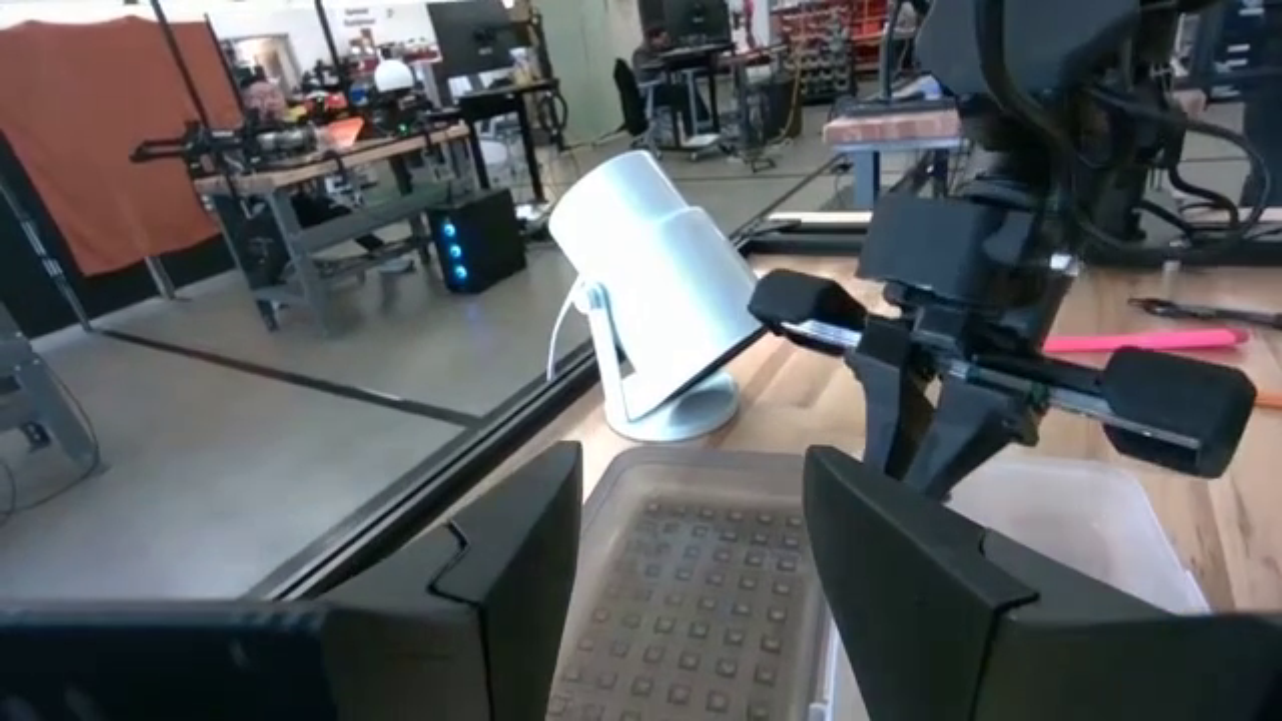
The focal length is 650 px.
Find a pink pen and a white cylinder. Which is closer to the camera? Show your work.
Pink pen: pixel (1208, 337), depth ≈ 46.2 cm
White cylinder: pixel (644, 243), depth ≈ 41.1 cm
Comparison: 41.1 < 46.2
Closer: white cylinder
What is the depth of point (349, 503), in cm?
216.5
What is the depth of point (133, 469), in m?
2.603
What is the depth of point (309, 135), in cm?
330.7
